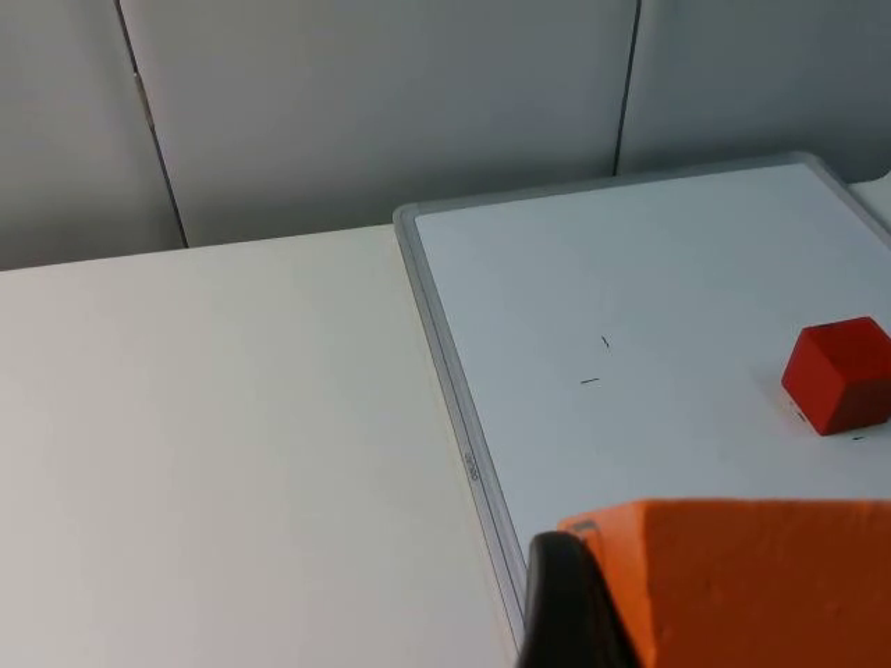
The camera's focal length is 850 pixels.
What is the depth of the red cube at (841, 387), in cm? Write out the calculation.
Real span ≈ 6.8 cm
Opposite edges: (829, 323), (849, 429)
Apparent span = √((849 − 829)² + (429 − 323)²) = 108 px
Depth = focal length × real span ÷ apparent span = 850 × 6.8 ÷ 108 = 53.5 cm
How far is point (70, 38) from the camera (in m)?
0.634
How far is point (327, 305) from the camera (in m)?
0.661
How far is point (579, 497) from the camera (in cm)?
51.5
